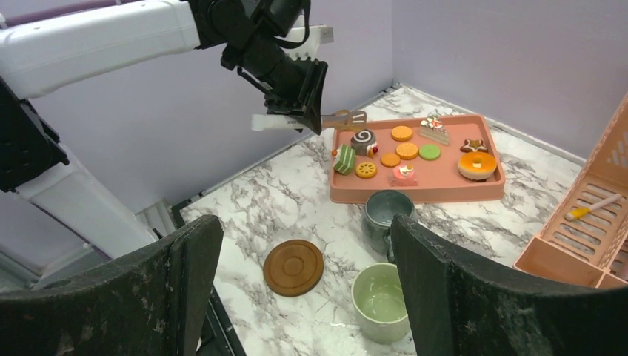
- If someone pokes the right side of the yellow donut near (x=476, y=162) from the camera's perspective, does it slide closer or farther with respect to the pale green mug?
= closer
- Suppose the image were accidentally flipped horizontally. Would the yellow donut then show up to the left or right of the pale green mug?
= left
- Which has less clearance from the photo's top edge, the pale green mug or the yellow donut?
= the yellow donut
